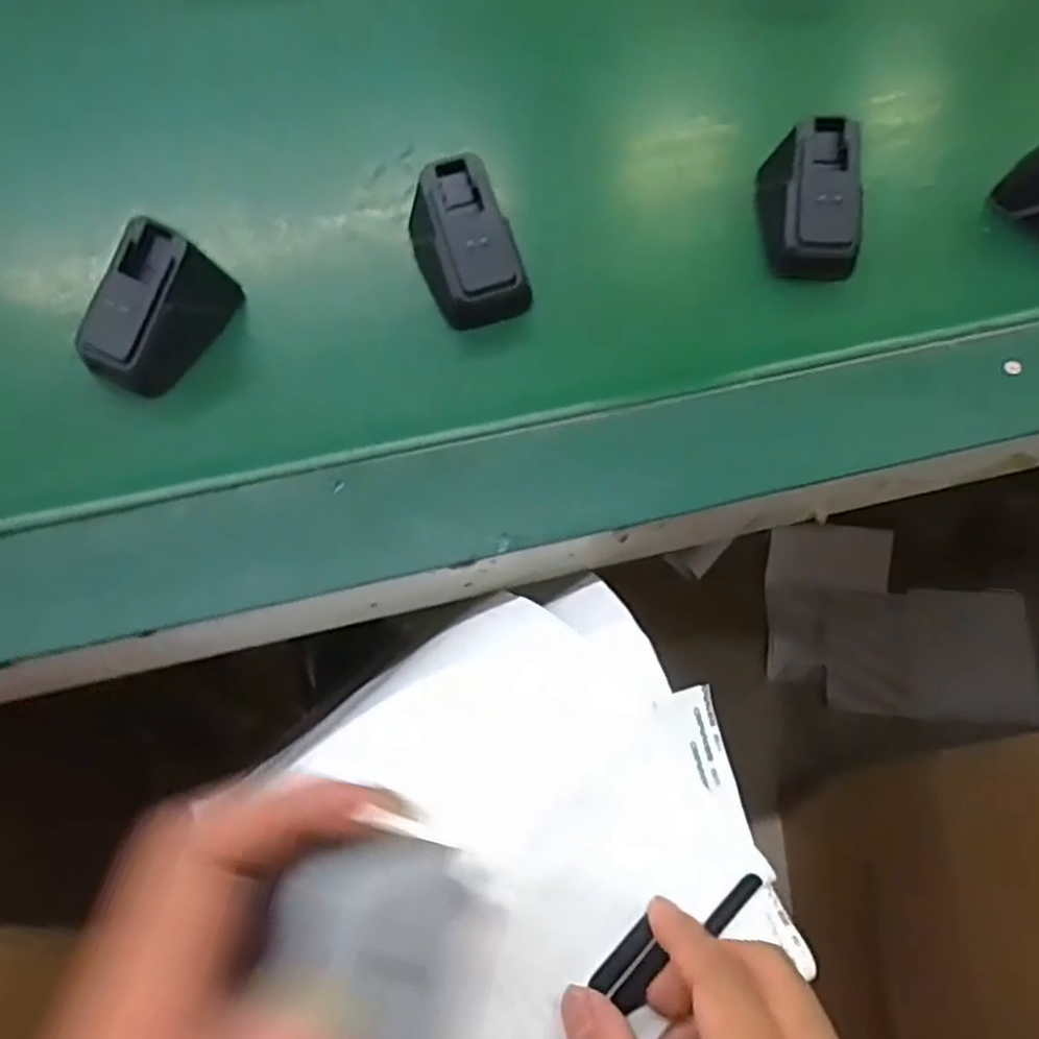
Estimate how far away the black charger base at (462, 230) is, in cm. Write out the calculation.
Edges: (433, 162), (491, 324)
Actual size ≈ 7.7 cm
Size in pixels = sqrt((491 - 433)^2 + (324 - 162)^2) = 172 px
Focal length ≈ 780 px
Depth = focal length * actual size / size in pixels = 780 * 7.7 / 172 = 34.9 cm
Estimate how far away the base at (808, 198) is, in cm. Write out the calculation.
Edges: (808, 118), (808, 280)
Actual size ≈ 7.6 cm
Size in pixels = 280 - 118 = 162 px
Depth = focal length * actual size / size in pixels = 780 * 7.6 / 162 = 36.6 cm
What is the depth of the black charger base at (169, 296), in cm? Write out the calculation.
Edges: (191, 241), (118, 386)
Actual size ≈ 6.9 cm
Size in pixels = sqrt((191 - 118)^2 + (386 - 241)^2) = 162 px
Depth = focal length * actual size / size in pixels = 780 * 6.9 / 162 = 33.2 cm
